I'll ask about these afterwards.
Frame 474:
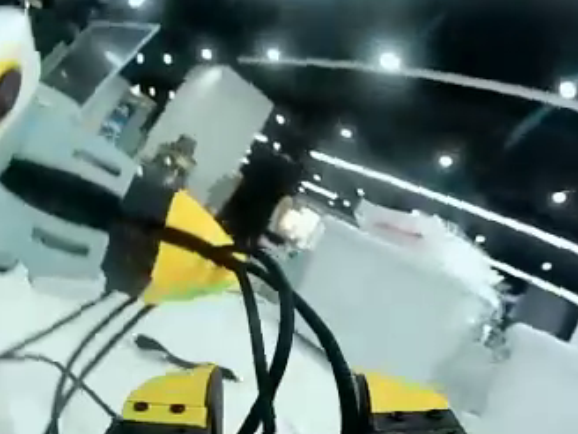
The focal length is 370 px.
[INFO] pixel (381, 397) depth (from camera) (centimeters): 8.2
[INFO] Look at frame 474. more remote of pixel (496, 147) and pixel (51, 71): pixel (496, 147)
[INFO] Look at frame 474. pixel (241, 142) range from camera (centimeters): 518.8
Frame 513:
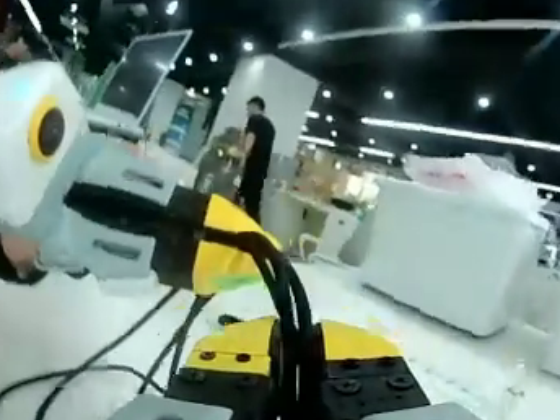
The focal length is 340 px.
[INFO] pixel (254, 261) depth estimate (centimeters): 17.5
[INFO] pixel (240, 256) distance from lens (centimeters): 17.6
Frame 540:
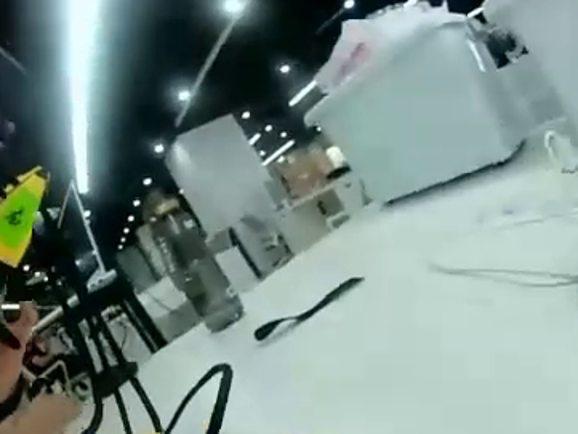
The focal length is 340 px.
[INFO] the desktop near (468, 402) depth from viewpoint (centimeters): 13.3
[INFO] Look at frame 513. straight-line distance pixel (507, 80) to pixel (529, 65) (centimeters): 47.2
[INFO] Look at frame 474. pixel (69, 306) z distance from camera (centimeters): 35.6
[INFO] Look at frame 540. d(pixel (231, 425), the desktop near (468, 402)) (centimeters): 17.2
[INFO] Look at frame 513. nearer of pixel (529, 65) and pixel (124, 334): pixel (124, 334)
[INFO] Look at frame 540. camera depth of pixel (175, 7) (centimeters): 265.5
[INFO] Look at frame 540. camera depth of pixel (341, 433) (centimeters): 15.8
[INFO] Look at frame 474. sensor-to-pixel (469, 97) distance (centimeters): 322.7
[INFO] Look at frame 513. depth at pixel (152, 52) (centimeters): 76.8
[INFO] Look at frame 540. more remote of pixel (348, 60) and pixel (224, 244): pixel (224, 244)
